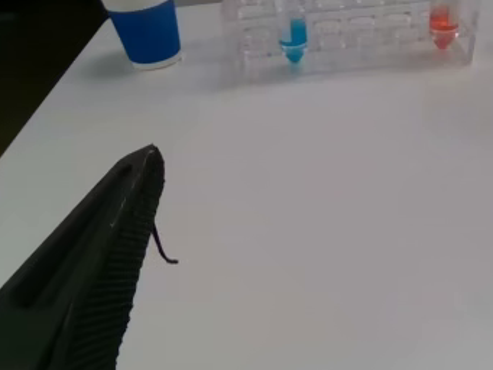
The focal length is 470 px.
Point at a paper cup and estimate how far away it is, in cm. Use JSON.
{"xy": [139, 23], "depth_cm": 47.0}
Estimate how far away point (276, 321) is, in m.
0.258
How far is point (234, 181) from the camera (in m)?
0.353
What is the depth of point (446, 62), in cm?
46.2
